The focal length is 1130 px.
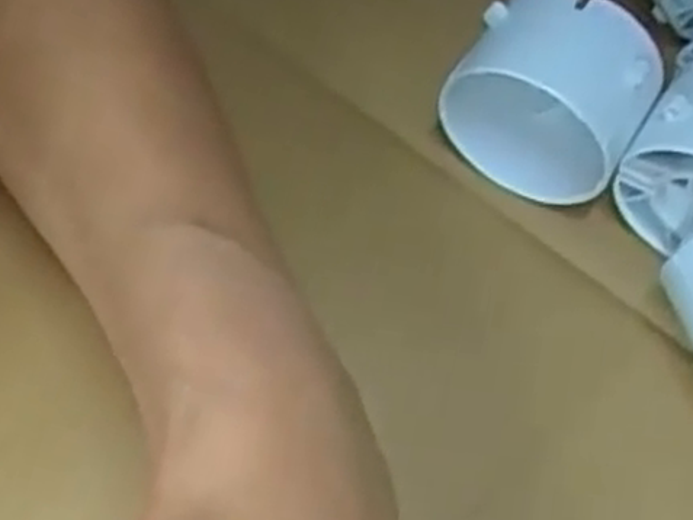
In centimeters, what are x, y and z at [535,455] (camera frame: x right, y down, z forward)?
(4.5, 4.7, 27.6)

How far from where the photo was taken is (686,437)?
11.29 inches

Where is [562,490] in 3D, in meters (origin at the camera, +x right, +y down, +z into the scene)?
(0.051, 0.055, 0.275)

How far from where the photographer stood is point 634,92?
28.5cm

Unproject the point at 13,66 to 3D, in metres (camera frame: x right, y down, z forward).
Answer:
(-0.074, -0.043, 0.248)

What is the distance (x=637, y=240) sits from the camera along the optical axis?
314mm

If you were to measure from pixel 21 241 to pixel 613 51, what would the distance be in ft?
0.53

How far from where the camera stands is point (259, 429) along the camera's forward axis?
18.7cm

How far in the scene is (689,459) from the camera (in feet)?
0.93

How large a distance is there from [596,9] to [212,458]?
0.17m

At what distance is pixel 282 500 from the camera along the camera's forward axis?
0.18m

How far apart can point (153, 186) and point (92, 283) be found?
0.03 meters

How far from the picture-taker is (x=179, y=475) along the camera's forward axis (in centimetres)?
18.0

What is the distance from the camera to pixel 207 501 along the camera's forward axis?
0.18m

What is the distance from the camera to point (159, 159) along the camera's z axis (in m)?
0.23

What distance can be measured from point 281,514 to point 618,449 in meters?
0.13

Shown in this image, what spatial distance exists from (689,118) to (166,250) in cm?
14.4
